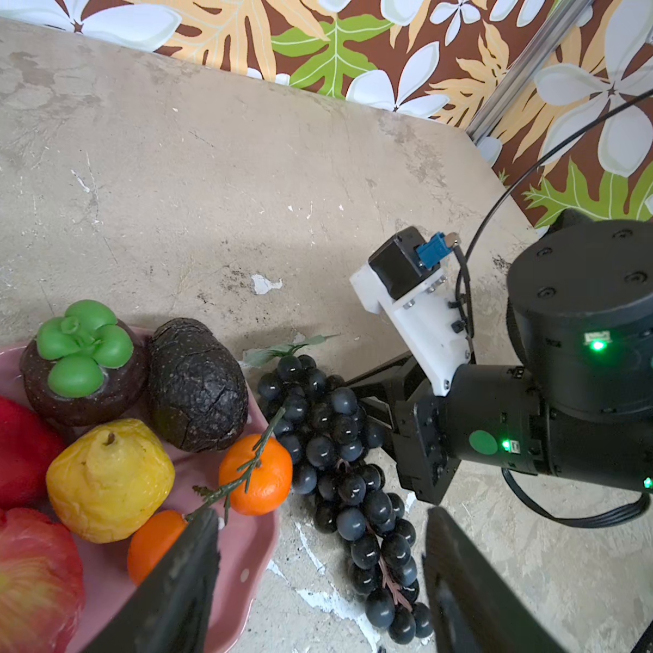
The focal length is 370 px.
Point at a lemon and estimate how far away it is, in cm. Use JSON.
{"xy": [112, 474], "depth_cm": 16.7}
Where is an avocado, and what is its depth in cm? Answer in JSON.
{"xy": [196, 382], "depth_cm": 20.3}
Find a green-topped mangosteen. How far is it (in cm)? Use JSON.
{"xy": [83, 361], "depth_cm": 18.2}
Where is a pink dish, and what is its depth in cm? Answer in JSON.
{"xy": [250, 534], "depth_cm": 22.8}
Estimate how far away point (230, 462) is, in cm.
20.9
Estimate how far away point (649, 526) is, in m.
0.400
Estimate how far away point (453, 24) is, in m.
0.593
